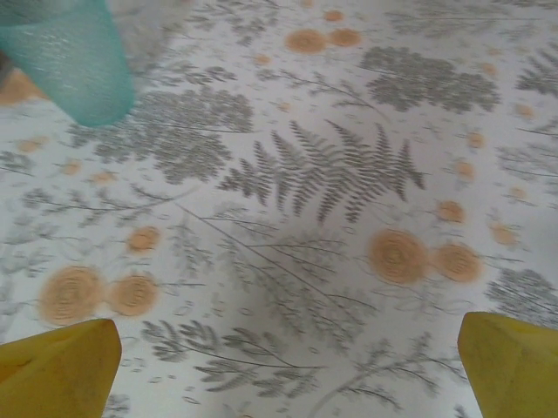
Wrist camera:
Measured from the camera, the teal cup at (65, 57) is 222 mm away.
Behind point (163, 361), at a greater camera distance, sits point (421, 57), by 135 mm.
The camera depth at point (238, 364) is 198 mm.
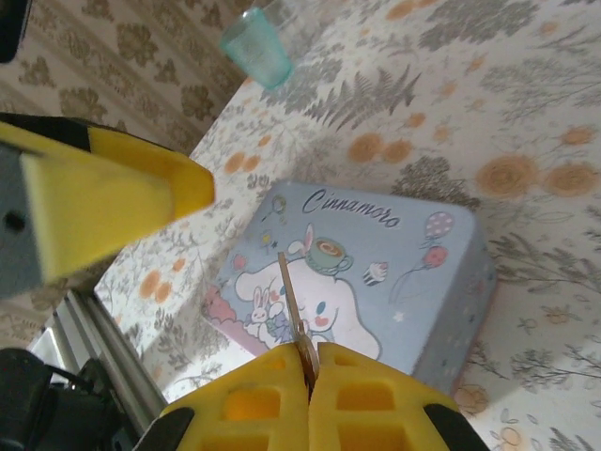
Measured from the camera, point (508, 273) is 240 mm away.
Behind point (222, 246), at a greater camera distance, sits point (280, 23), by 115 mm.
The camera depth at point (465, 340) is 215 mm.
